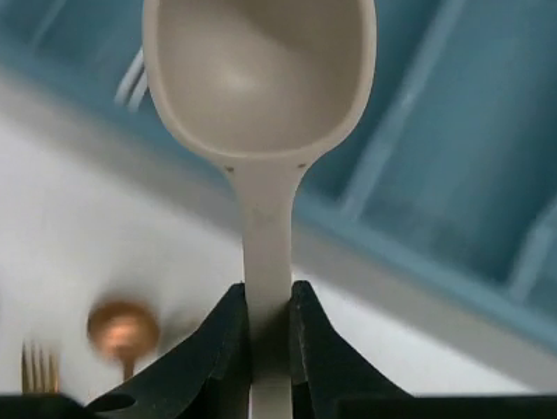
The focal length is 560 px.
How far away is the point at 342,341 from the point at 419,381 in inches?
12.36

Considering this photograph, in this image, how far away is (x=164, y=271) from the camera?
1.283 feet

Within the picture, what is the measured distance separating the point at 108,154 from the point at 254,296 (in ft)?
1.00

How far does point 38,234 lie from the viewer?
392 millimetres

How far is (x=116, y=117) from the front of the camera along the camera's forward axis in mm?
312

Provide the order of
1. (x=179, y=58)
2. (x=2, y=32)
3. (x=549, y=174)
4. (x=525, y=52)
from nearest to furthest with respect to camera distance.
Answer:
(x=179, y=58), (x=2, y=32), (x=549, y=174), (x=525, y=52)

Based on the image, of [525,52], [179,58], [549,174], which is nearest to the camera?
[179,58]

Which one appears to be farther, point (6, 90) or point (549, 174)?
point (6, 90)

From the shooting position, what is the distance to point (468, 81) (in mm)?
405

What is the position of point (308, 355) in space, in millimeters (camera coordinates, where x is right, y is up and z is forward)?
(5, -24, 92)

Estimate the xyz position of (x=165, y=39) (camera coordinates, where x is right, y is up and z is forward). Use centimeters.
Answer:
(-2.5, 3.7, 12.3)

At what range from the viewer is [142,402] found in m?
0.07

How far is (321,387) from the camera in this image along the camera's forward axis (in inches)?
3.05

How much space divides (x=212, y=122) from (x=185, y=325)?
28.1cm

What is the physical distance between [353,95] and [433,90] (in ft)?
0.96

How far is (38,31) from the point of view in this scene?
357 millimetres

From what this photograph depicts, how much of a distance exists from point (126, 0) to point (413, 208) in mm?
256

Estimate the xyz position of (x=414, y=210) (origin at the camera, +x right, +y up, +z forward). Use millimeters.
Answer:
(97, -1, 392)

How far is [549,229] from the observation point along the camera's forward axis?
349mm

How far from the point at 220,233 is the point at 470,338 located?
0.20 meters

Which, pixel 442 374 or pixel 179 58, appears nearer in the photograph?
pixel 179 58

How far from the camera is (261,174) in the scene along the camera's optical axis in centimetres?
12.7

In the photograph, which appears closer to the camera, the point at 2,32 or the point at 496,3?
the point at 2,32
